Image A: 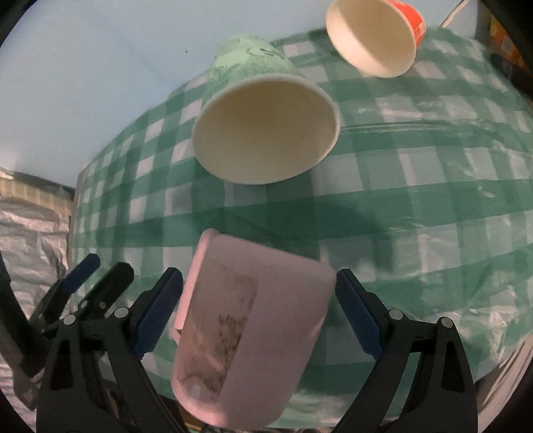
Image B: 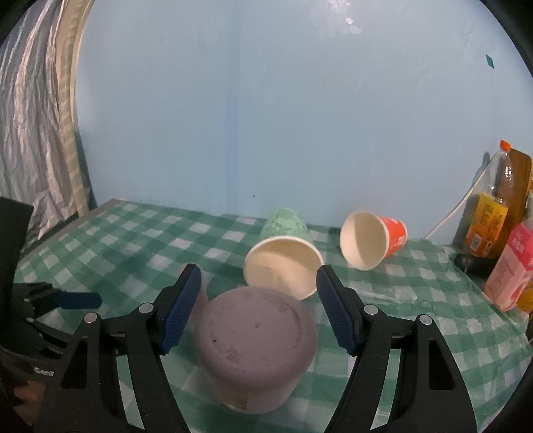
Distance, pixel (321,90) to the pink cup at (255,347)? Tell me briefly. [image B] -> Around 13.5 in.
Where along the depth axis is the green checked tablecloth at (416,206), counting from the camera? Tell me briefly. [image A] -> About 4.2 in.
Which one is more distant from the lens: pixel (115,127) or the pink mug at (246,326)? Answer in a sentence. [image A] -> That's pixel (115,127).
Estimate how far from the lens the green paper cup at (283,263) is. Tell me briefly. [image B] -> Estimated at 10.3 in.
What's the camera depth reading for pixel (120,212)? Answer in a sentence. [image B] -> The camera is 15.6 in from pixel (120,212).
